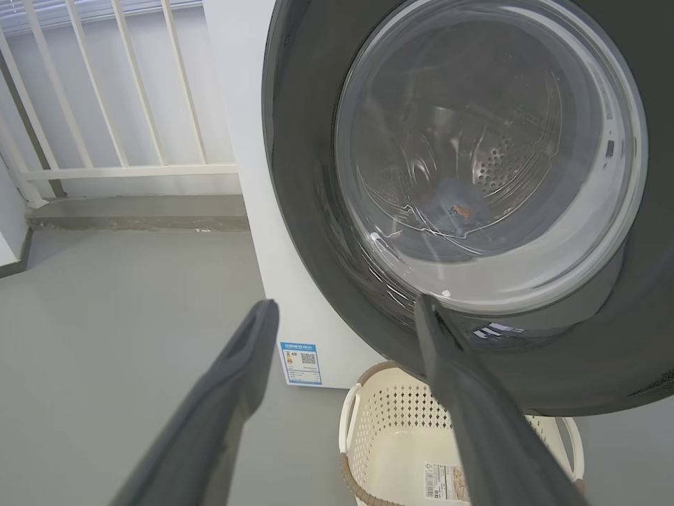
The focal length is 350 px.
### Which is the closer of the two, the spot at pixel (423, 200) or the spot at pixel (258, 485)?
spot at pixel (423, 200)

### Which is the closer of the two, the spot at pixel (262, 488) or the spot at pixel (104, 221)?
spot at pixel (262, 488)

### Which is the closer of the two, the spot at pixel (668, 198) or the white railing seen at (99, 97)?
spot at pixel (668, 198)

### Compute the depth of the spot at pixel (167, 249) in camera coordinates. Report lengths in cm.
122.5

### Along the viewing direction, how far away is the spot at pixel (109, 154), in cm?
127.2

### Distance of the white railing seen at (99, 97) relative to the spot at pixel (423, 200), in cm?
120.6

